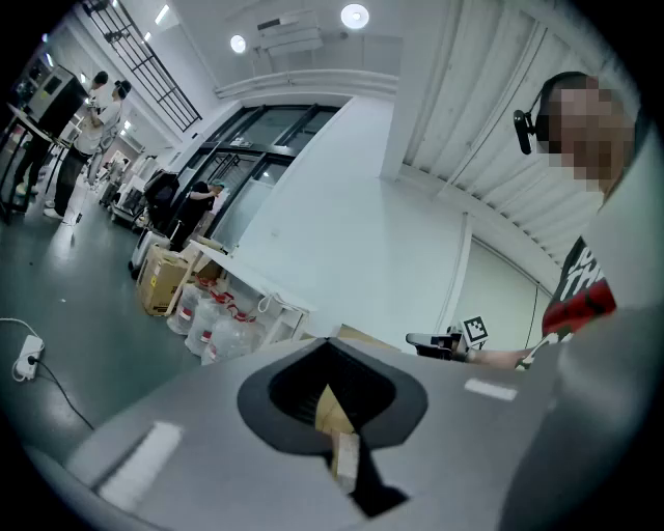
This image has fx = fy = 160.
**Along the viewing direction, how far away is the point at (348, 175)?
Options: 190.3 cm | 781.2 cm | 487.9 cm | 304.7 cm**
190.3 cm

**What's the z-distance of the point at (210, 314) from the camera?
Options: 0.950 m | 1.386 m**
0.950 m

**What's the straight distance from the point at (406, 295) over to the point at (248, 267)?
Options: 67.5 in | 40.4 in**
67.5 in

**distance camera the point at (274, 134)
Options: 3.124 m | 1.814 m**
3.124 m

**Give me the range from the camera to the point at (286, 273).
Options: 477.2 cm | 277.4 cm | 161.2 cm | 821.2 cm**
161.2 cm

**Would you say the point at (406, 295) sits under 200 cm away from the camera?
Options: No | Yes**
Yes

